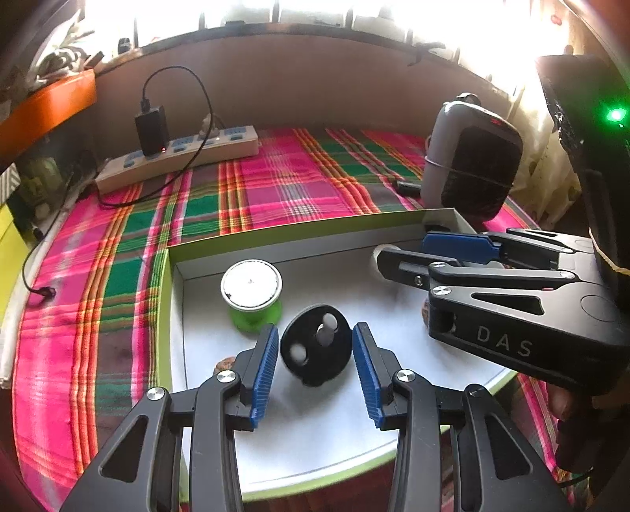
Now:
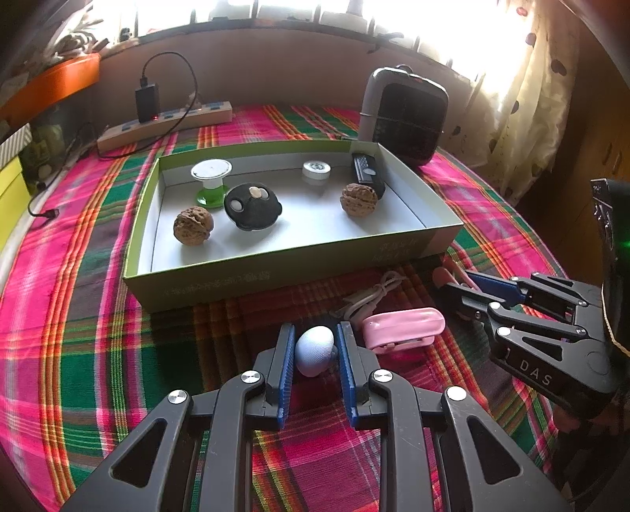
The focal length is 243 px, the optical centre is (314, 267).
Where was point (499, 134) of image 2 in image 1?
[539, 156]
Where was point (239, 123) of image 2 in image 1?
[269, 157]
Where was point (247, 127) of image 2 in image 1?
[279, 164]
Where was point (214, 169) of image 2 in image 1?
[256, 286]
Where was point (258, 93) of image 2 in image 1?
[286, 113]
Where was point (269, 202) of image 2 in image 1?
[339, 334]
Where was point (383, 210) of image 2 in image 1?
hidden
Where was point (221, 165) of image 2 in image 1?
[265, 278]
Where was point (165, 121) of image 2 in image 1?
[176, 156]
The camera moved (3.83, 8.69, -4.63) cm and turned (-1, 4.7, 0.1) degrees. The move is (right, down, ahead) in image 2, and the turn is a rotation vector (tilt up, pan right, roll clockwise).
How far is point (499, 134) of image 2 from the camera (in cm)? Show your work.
In image 1: (539, 156)
Lens distortion: too large to triangulate
Estimated depth ~ 51.4 cm
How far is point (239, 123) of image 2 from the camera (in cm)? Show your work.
In image 1: (269, 157)
Lens distortion: too large to triangulate
Estimated depth ~ 34.4 cm
